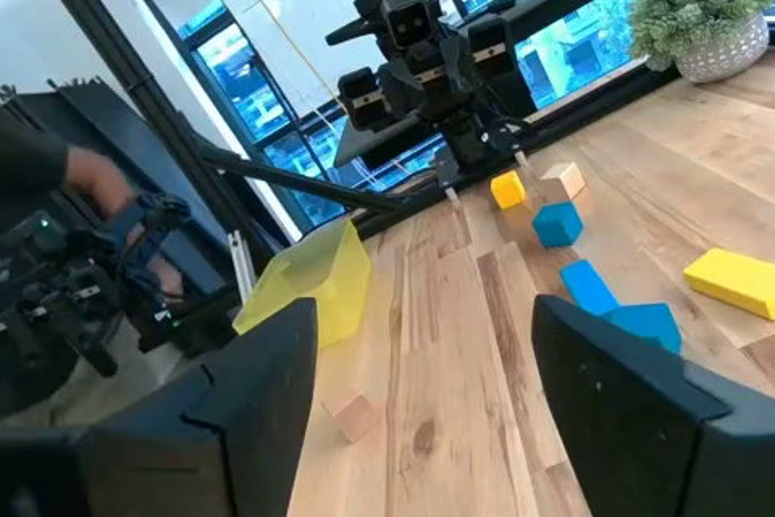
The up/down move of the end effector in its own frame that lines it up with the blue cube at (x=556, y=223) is 11 cm down.
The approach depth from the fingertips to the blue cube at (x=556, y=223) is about 35 cm.
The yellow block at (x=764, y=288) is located 28 cm from the end effector's fingertips.
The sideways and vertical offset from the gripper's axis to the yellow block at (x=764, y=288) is 21 cm to the right and 8 cm down.
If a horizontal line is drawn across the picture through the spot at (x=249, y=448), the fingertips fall above it.
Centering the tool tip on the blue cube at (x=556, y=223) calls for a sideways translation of 14 cm to the right.
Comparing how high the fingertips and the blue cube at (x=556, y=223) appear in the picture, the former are lower.
